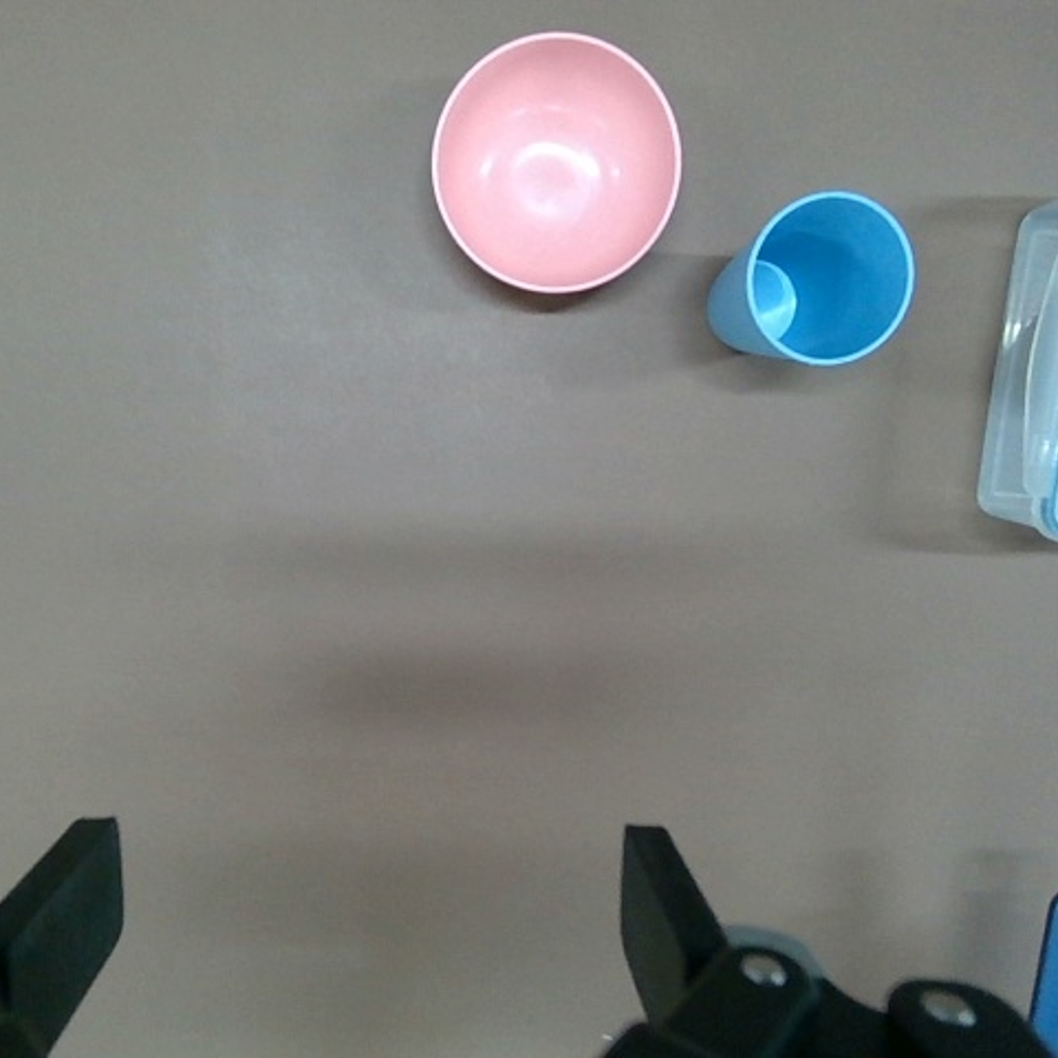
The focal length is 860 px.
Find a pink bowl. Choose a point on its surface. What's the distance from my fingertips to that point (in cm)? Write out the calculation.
Where the fingertips would meet: pixel (378, 843), depth ≈ 16.4 cm
Pink bowl: pixel (554, 159), depth ≈ 49.9 cm
Forward = object depth − fingertip depth = 49.9 − 16.4 = 33.5 cm
Right of the fingertips ≈ 8.1 cm
Down from the fingertips ≈ -27.9 cm
Total distance = √(forward² + right² + down²) = √(33.5² + 8.1² + (-27.9)²) = 44.3 cm
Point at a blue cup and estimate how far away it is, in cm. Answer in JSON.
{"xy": [818, 287], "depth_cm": 49.8}
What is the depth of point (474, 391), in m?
0.532
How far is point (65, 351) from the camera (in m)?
0.527
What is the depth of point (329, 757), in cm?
56.3
